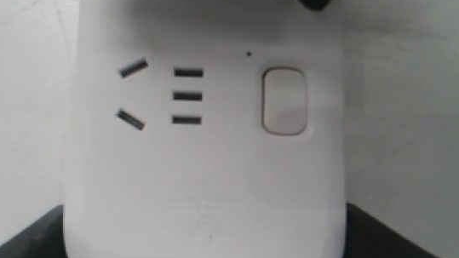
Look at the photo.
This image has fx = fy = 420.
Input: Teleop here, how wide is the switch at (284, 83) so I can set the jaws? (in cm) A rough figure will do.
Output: Close to 1 centimeter.
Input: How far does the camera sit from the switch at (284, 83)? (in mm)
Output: 110 millimeters from the camera.
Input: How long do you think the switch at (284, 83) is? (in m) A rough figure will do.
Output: 0.02 meters or so.
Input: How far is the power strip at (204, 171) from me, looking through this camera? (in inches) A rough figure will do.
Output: 4 inches, roughly.
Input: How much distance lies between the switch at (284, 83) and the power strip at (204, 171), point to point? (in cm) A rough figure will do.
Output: It comes to 3 centimeters.
